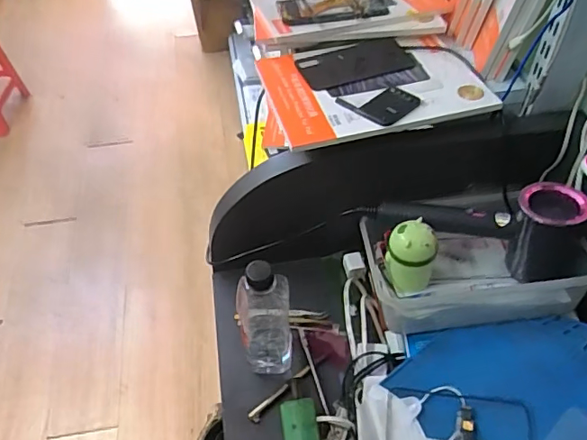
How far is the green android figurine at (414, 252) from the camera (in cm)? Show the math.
Opposite edges: (419, 217), (402, 296)
Physical size ≈ 9.6 cm
Apparent size = √((419 - 402)² + (296 - 217)²) = 81 px
Focal length ≈ 520 px
Distance from the camera = focal length · physical size / apparent size = 520 · 9.6 / 81 = 61.6 cm
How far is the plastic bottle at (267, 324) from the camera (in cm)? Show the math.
Opposite edges: (260, 260), (266, 374)
Physical size ≈ 13.6 cm
Apparent size = √((266 - 260)² + (374 - 260)²) = 114 px
Distance from the camera = focal length · physical size / apparent size = 520 · 13.6 / 114 = 62.0 cm
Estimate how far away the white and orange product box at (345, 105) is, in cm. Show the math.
Opposite edges: (269, 107), (473, 71)
Physical size ≈ 27.1 cm
Apparent size = √((473 - 269)² + (107 - 71)²) = 207 px
Distance from the camera = focal length · physical size / apparent size = 520 · 27.1 / 207 = 68.1 cm
